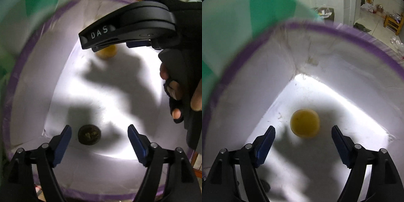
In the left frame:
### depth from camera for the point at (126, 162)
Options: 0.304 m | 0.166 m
0.166 m

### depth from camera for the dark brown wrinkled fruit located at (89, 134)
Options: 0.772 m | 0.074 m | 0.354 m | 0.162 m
0.162 m

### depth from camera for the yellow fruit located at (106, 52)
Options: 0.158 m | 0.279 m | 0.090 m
0.158 m

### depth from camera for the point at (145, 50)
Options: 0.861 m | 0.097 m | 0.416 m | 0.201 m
0.201 m

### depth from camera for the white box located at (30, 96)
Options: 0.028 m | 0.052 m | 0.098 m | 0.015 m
0.098 m

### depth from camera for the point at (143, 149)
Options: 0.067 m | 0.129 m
0.067 m

